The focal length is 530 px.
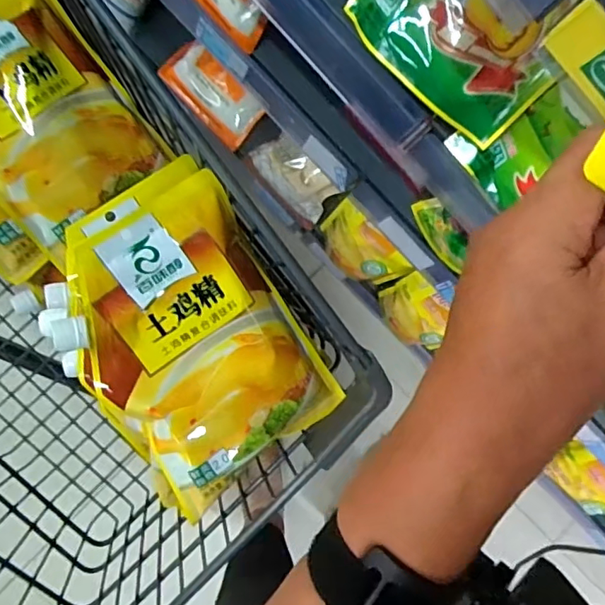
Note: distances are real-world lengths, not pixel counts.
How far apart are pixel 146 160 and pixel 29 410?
32.5cm

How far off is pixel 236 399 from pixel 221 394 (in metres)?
0.01

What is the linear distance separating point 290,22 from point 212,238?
0.712 feet

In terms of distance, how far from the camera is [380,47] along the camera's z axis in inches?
15.90

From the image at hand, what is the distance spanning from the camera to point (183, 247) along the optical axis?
36.2cm

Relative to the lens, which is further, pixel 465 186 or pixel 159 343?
pixel 465 186

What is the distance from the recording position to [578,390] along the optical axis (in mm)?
169

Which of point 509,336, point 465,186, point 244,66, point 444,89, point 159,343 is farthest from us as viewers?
point 244,66

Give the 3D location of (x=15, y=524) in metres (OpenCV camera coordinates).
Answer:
(-0.288, 0.223, 0.538)

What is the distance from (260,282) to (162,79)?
0.58 meters

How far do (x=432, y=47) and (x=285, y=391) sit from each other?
0.27m

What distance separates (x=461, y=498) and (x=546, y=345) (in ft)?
0.19

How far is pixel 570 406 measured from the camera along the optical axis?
171 mm

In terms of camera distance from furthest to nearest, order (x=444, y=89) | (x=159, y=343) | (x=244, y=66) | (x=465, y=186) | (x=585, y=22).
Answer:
(x=244, y=66), (x=465, y=186), (x=444, y=89), (x=159, y=343), (x=585, y=22)

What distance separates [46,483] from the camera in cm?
60.2

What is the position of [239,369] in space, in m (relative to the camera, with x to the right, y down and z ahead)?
(-0.045, 0.048, 0.378)

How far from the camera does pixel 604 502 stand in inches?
37.05

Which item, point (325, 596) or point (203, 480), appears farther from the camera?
point (203, 480)

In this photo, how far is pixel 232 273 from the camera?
37.6cm

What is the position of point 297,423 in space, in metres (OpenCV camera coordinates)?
(-0.004, 0.094, 0.415)

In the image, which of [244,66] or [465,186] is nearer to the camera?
[465,186]

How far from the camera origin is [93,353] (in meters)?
0.34

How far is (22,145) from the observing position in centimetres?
40.7
